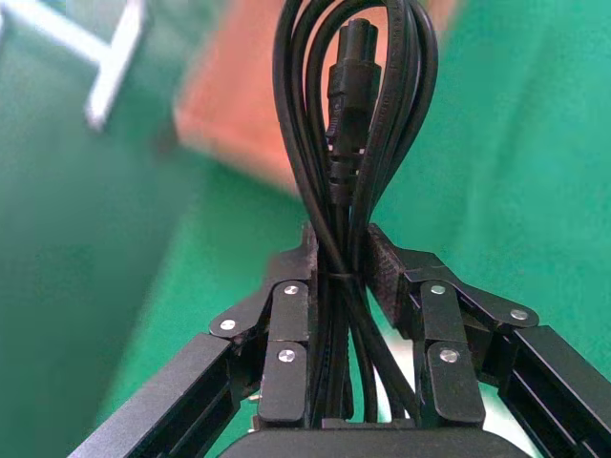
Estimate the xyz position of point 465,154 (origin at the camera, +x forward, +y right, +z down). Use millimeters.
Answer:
(332, 130, -61)

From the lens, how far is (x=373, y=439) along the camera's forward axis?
0.228 ft

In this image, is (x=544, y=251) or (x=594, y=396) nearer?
(x=594, y=396)

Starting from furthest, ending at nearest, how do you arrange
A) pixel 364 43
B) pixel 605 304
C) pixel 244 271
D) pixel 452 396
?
pixel 244 271
pixel 605 304
pixel 364 43
pixel 452 396

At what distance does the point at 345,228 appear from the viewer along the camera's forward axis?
147 millimetres

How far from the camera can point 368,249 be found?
0.15 m

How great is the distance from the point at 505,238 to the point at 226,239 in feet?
0.81

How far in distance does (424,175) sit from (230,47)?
229mm

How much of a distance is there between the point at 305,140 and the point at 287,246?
24.1 centimetres

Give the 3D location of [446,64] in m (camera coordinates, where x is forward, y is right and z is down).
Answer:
(0.348, 0.119, -0.139)

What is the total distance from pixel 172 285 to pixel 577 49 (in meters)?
0.41

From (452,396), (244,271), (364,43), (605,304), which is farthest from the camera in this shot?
(244,271)

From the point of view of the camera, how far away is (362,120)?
0.14 metres

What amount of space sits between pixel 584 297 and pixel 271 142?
293 millimetres

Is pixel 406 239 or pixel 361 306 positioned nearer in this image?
pixel 361 306

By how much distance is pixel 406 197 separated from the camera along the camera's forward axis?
1.134 feet

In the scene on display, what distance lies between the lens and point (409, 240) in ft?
1.12

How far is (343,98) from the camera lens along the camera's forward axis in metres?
0.14

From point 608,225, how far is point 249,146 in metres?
0.31

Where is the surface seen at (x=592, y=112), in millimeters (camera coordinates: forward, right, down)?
(296, 210, -86)

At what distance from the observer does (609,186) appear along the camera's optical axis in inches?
11.21

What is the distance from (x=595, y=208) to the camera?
0.939 ft

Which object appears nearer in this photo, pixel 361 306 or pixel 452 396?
pixel 452 396
